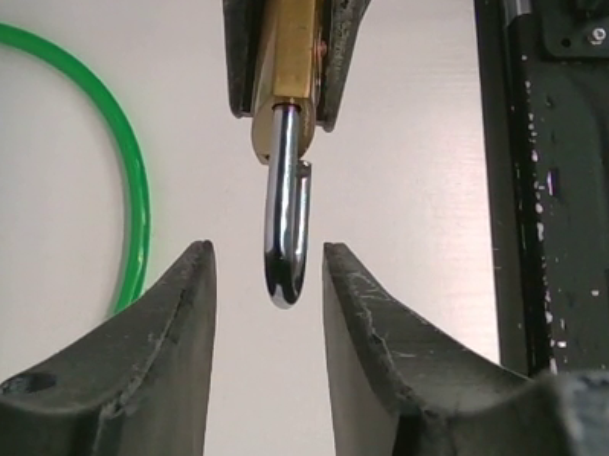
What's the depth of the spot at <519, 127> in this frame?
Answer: 43.2 cm
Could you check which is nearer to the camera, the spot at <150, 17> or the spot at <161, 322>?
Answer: the spot at <161, 322>
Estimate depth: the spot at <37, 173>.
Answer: 39.7 cm
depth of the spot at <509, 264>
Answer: 42.4 cm
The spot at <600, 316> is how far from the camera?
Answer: 41.1 cm
